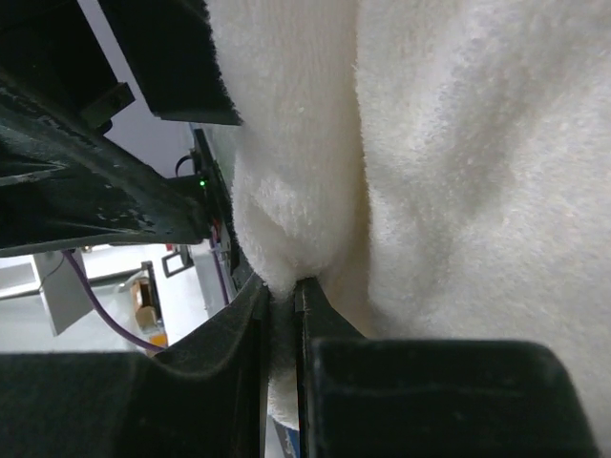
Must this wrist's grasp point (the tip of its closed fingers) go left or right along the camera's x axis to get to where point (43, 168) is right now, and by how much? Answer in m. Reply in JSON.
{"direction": "left", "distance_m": 0.063}

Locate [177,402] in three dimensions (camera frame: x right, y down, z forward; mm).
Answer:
(-12, 17, 40)

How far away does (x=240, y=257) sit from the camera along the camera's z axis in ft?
1.501

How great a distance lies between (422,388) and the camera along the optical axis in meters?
0.032

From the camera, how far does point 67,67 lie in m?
0.160

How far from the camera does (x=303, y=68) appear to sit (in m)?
0.104

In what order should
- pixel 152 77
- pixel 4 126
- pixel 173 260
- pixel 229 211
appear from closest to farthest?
pixel 4 126 → pixel 152 77 → pixel 229 211 → pixel 173 260

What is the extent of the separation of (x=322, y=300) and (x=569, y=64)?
0.238 ft

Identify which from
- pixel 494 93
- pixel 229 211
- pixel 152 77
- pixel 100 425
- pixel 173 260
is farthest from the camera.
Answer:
pixel 173 260

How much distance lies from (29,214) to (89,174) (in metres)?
0.037

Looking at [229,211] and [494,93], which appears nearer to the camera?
[494,93]

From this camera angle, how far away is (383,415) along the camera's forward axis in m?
0.030

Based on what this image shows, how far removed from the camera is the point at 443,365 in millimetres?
33

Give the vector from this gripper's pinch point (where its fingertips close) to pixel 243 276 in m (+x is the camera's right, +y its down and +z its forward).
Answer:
(-0.062, 0.034, 0.306)

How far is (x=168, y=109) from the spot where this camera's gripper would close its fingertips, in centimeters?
8.8

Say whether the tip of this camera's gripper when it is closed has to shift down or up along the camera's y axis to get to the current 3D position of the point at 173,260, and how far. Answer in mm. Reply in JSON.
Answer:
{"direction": "down", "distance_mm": 181}

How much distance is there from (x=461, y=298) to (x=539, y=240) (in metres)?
0.029

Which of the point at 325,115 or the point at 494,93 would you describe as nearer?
the point at 494,93

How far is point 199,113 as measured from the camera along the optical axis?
0.167 meters

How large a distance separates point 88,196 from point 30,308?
3340 mm

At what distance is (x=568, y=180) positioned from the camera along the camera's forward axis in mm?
84

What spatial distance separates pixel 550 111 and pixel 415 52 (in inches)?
1.21

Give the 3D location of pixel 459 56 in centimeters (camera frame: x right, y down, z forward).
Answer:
(3.2, -3.6, 8.5)

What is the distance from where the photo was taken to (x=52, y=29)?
0.153 m

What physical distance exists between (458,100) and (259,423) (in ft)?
0.252

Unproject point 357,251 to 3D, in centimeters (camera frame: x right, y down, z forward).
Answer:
(1.7, 0.7, 13.6)

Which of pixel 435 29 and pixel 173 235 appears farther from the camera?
pixel 173 235
